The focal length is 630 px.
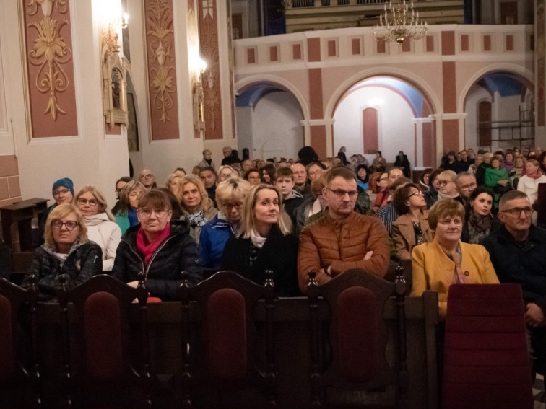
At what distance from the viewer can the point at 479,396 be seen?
259 centimetres

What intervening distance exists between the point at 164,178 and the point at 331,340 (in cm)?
789

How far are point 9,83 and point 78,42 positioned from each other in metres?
0.75

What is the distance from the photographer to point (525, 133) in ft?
63.9

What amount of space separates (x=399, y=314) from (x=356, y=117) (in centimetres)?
1918

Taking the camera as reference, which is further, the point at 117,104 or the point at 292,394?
the point at 117,104

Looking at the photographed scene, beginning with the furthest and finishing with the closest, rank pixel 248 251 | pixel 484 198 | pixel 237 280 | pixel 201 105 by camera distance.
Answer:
pixel 201 105 → pixel 484 198 → pixel 248 251 → pixel 237 280

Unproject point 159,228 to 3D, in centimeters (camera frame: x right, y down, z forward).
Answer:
(-59, 12, 326)

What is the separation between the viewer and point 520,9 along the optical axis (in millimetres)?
18610

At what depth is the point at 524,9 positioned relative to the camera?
1858cm

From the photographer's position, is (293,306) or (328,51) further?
(328,51)

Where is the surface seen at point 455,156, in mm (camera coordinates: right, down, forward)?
(4239, -1107, 14669)

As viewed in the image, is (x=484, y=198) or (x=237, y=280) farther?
(x=484, y=198)

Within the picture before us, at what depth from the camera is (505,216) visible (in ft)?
11.1

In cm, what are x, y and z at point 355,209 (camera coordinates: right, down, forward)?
(61, 4, 461)

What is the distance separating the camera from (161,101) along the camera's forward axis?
1020cm

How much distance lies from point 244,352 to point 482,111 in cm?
1962

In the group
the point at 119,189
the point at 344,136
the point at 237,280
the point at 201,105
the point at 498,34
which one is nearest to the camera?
the point at 237,280

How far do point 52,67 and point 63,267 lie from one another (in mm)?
3273

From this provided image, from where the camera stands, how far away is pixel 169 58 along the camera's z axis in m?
10.1

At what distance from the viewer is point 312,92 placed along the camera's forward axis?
16.9 m

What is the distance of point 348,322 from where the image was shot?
259 cm

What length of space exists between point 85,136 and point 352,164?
41.7 ft
